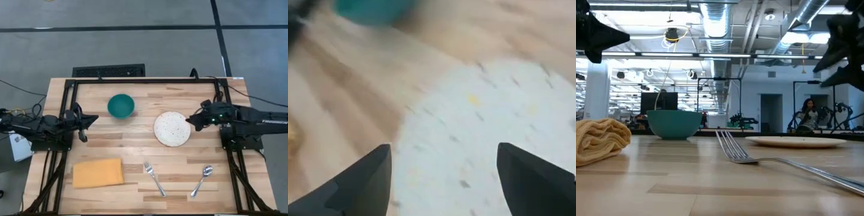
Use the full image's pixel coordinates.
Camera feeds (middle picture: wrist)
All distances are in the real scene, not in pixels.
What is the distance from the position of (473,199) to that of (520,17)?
0.646 feet

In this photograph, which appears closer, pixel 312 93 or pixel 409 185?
pixel 409 185

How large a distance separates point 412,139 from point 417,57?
0.117m

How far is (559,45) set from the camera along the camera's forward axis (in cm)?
26.1

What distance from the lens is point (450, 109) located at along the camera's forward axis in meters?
0.303

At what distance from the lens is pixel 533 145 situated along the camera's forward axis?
239mm

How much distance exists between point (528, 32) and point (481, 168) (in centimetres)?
14.8

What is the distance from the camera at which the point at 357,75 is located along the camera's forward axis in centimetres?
42.4

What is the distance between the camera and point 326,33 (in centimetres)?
54.0

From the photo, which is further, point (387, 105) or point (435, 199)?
point (387, 105)

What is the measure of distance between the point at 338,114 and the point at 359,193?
1.210ft

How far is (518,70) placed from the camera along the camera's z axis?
0.275 meters

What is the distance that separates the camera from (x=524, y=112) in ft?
0.838

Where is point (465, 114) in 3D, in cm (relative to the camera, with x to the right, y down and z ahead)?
(3.5, 0.8, 29.0)

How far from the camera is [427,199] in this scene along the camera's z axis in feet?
0.904

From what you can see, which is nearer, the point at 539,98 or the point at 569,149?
the point at 569,149

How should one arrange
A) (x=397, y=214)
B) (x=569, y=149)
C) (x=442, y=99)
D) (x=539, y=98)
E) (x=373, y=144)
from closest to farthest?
1. (x=569, y=149)
2. (x=539, y=98)
3. (x=397, y=214)
4. (x=442, y=99)
5. (x=373, y=144)

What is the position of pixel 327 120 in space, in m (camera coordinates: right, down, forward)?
(-0.167, 0.019, 0.422)

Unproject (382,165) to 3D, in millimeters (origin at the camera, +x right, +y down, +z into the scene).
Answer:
(-16, 18, 87)

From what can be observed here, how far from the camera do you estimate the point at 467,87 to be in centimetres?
30.1

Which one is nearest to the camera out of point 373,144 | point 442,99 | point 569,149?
point 569,149

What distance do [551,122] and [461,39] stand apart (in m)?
0.150

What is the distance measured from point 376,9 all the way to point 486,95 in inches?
7.61
